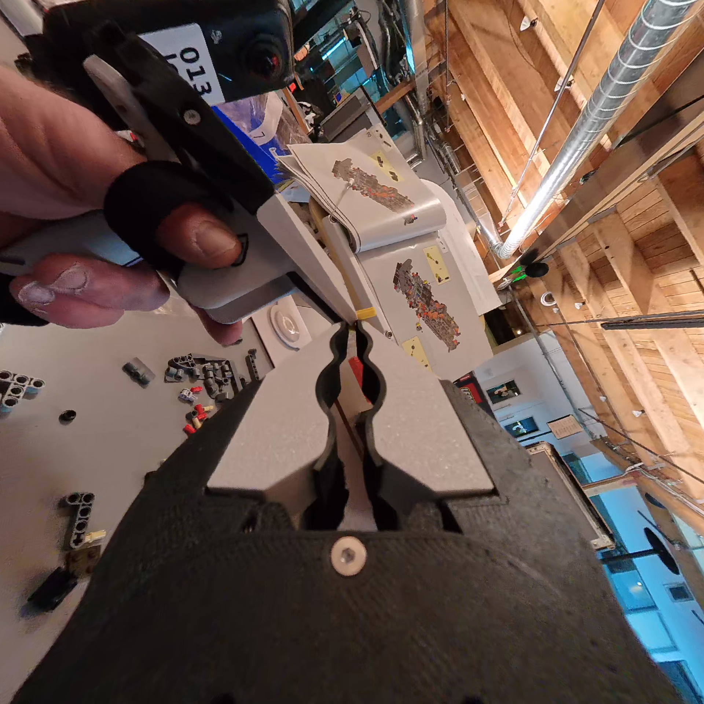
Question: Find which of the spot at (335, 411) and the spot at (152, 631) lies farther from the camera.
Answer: Probably the spot at (335, 411).

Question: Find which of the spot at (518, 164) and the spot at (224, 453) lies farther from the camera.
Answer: Probably the spot at (518, 164).

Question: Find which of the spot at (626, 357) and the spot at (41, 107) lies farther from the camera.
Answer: Probably the spot at (626, 357).

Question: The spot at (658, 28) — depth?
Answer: Somewhere near 1574 mm.

